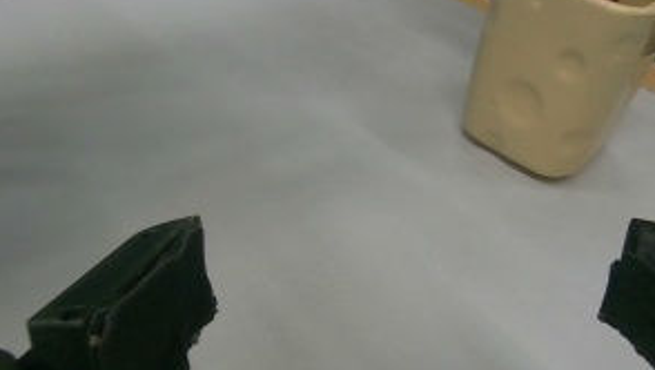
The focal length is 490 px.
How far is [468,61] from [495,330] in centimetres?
24.6

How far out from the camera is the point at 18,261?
9.63 inches

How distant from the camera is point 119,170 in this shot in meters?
0.293

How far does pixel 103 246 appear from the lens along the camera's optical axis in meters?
0.252

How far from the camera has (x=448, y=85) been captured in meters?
0.365

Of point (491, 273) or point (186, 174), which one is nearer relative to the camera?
point (491, 273)

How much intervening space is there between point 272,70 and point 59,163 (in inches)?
6.25

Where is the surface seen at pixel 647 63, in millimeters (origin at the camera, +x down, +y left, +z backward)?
(-65, -172, -252)

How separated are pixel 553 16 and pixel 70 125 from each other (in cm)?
29.1

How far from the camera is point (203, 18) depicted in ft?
1.412

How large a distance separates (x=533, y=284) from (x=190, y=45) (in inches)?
12.22

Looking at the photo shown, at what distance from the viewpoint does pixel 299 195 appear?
0.280 m

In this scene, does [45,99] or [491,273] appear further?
[45,99]

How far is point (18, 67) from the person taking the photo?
0.369 metres

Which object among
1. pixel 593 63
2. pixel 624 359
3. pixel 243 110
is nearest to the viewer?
pixel 624 359

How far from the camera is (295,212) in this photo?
0.885 feet

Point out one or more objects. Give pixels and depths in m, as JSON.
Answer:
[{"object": "cup", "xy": [573, 54], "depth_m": 0.234}]

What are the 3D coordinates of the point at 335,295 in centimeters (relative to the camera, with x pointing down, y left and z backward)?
(5.3, -0.4, -23.2)
